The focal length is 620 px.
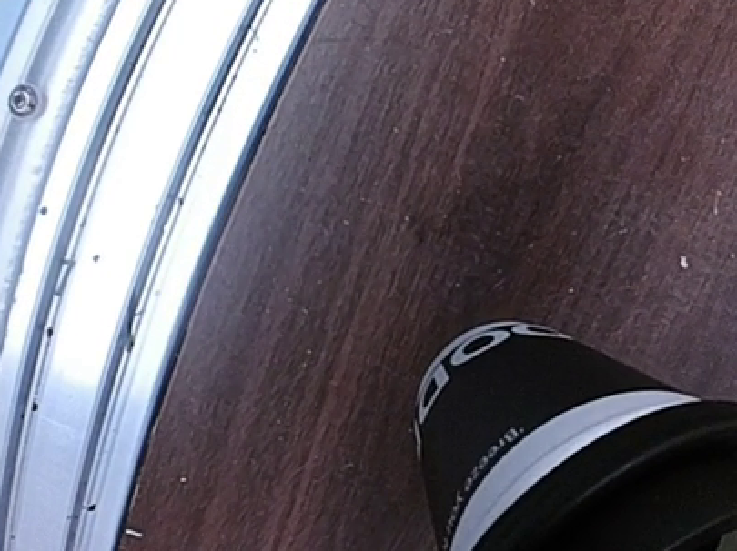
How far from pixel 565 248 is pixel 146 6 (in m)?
0.158

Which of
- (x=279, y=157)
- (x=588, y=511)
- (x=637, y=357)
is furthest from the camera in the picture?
(x=637, y=357)

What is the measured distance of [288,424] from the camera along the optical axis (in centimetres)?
20.4

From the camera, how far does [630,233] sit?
0.204 m

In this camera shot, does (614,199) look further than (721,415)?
Yes

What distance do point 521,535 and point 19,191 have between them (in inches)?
6.92

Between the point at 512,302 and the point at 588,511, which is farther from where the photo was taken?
the point at 512,302

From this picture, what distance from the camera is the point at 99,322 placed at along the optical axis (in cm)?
19.0

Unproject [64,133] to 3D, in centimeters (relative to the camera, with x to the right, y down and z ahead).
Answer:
(-9.6, -4.4, 17.6)

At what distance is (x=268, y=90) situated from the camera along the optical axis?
0.598 ft

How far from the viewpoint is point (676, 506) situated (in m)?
0.084

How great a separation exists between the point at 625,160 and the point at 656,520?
146 millimetres

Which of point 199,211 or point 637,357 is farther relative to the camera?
point 637,357

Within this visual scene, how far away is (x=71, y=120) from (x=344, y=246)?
0.097 m

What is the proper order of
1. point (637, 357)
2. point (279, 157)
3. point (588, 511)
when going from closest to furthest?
1. point (588, 511)
2. point (279, 157)
3. point (637, 357)

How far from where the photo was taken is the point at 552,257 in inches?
7.97

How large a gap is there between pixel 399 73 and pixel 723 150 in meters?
0.125

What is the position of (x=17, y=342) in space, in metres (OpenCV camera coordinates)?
(-0.120, 0.023, 0.187)

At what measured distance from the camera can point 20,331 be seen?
0.187 metres

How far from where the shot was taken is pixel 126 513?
0.205 m

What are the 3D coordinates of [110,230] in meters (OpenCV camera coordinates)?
(-0.082, -0.014, 0.185)

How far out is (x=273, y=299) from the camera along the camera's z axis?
0.195 meters

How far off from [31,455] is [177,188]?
0.368 ft
